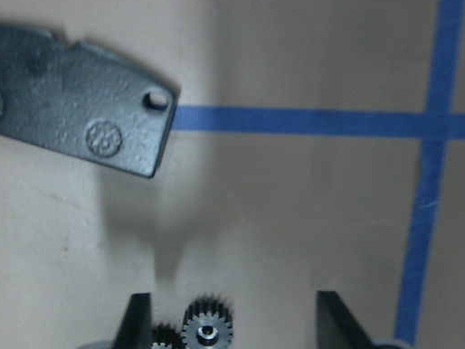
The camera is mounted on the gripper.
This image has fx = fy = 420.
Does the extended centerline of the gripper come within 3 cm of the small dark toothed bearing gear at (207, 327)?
Yep
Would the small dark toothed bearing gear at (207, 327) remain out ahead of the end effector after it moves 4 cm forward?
Nope
